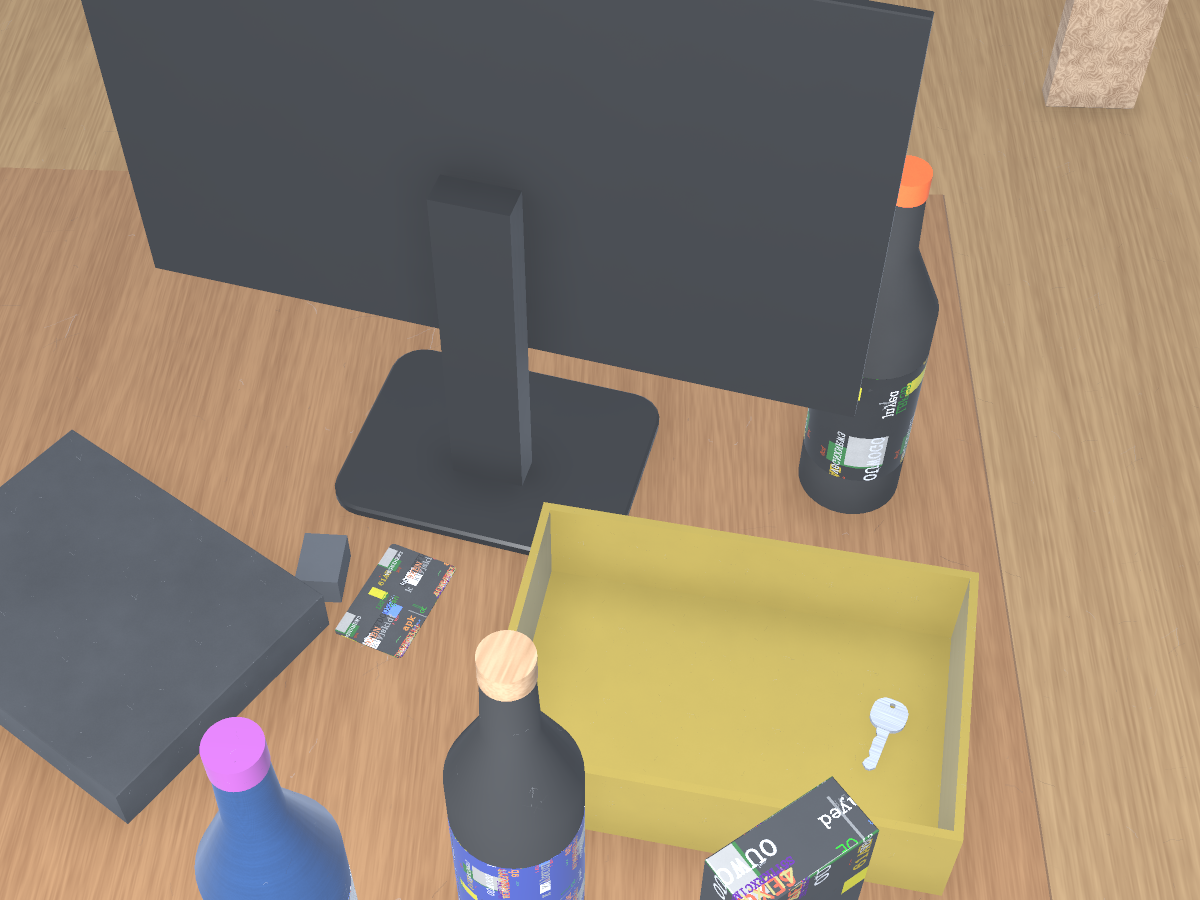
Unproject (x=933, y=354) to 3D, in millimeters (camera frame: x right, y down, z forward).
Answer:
(272, -78, 1322)

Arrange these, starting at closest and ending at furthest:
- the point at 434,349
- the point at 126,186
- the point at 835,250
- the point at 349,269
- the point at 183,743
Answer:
the point at 835,250, the point at 183,743, the point at 349,269, the point at 434,349, the point at 126,186

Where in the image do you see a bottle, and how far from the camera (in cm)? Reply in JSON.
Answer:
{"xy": [891, 378], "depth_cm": 110.1}

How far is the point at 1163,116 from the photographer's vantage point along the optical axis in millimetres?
2776

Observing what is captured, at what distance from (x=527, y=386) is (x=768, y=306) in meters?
0.205

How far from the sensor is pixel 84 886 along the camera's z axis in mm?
1021

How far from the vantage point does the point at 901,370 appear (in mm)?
1098

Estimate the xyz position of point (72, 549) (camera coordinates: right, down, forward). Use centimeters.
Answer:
(-37.2, 7.0, 114.3)

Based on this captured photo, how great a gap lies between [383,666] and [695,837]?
0.252 metres

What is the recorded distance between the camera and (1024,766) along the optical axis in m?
1.081

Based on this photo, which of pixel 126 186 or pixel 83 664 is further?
pixel 126 186

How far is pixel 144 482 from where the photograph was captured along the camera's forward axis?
3.878 ft

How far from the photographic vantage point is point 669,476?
1238 mm

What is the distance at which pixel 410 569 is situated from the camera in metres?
1.179

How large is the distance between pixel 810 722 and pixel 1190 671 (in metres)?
1.144

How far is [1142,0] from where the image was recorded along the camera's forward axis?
8.589 ft

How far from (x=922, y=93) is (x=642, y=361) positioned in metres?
1.861

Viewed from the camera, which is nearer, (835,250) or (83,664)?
(835,250)
